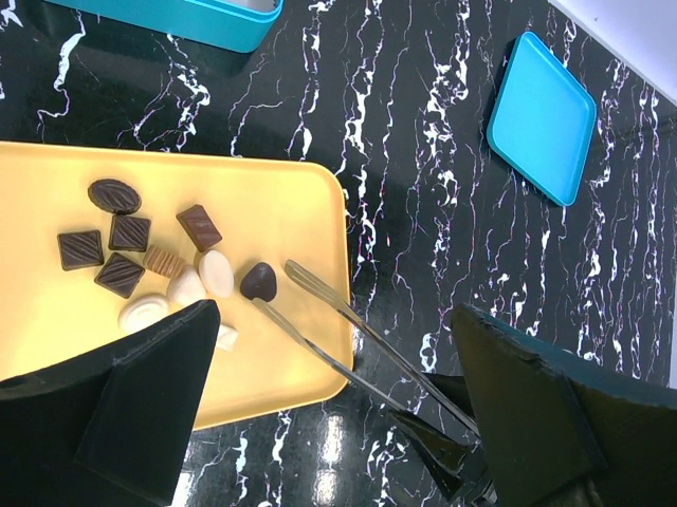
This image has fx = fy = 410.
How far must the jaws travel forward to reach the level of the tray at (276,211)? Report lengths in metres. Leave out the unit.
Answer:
0.193
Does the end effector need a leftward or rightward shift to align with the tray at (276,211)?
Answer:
left
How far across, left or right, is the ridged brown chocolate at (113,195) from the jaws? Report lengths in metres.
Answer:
0.165 left
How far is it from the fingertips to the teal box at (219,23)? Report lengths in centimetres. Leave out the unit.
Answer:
28.6
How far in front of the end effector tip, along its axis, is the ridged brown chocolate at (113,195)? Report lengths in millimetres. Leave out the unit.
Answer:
146
